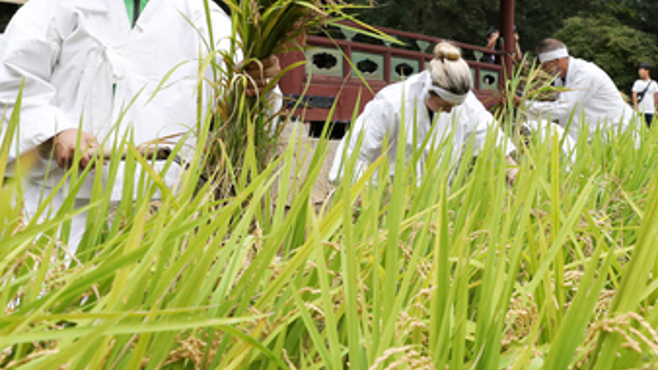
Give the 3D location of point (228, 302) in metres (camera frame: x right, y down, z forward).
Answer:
(-0.08, 0.10, 0.60)

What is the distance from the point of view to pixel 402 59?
6.11 meters

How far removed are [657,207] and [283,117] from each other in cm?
78

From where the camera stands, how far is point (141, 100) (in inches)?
68.9

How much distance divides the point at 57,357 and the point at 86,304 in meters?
0.30

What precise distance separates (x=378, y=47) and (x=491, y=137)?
15.5 feet

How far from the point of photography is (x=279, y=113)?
1.14 meters

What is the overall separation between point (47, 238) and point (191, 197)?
0.20m

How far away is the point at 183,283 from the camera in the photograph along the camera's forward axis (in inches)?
22.0

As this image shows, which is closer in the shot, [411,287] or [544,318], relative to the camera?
[544,318]

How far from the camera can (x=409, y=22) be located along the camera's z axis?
13359mm

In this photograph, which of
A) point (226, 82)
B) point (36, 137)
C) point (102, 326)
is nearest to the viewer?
point (102, 326)

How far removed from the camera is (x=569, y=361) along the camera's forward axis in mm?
446

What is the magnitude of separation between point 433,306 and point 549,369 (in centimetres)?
11

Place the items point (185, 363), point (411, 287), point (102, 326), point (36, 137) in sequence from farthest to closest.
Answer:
point (36, 137) → point (411, 287) → point (185, 363) → point (102, 326)

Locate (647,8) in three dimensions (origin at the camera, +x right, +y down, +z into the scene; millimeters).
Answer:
(7034, -3889, 13598)

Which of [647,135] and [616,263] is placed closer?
[616,263]

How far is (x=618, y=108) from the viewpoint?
360cm

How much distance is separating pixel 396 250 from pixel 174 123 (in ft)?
3.94

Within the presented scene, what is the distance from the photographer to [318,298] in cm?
70

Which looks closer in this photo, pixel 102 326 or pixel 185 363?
pixel 102 326

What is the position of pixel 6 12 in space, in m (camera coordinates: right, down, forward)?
(-4.19, -2.31, 9.50)

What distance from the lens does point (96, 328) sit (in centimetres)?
43
